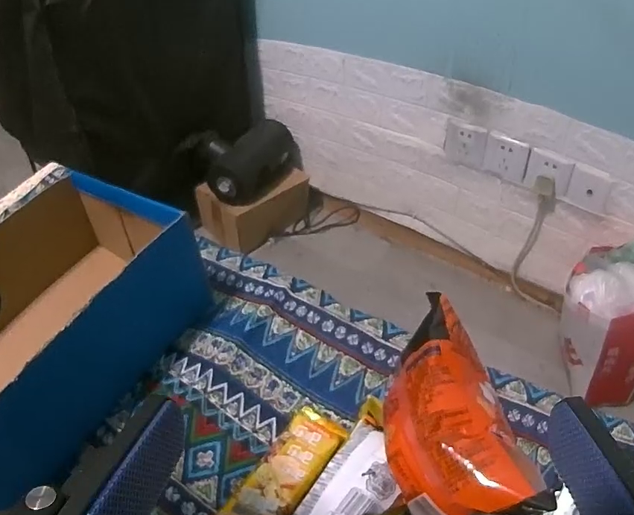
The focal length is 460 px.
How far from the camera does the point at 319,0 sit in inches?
33.43

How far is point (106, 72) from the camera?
770mm

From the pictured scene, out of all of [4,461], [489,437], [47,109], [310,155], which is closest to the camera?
[489,437]

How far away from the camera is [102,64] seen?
75.3 cm

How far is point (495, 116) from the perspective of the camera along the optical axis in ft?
2.503

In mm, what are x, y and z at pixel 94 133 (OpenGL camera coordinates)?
(-448, 246, -818)

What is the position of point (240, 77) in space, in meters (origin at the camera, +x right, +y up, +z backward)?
(-0.190, 0.426, -1.029)

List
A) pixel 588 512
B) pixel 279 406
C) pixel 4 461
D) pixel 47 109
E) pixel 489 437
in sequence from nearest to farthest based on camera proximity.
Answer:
pixel 588 512, pixel 489 437, pixel 4 461, pixel 279 406, pixel 47 109

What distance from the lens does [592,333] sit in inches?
23.71

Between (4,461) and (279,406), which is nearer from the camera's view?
(4,461)

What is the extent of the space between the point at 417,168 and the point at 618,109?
17.45 inches

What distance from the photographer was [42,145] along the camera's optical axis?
2.833 feet

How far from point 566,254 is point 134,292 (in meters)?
0.784

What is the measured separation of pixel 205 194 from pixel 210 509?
0.851 meters

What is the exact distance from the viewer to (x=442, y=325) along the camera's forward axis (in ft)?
0.957

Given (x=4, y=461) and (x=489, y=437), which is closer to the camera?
(x=489, y=437)

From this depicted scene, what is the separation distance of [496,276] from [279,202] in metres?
0.528

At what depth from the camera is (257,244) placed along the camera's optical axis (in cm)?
108.8

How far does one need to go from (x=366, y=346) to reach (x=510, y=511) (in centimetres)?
22.2

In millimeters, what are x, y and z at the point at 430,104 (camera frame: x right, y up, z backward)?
(213, 298, -836)

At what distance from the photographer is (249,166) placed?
1012 millimetres

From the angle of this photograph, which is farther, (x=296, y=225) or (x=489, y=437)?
(x=296, y=225)

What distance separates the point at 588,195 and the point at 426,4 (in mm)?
453
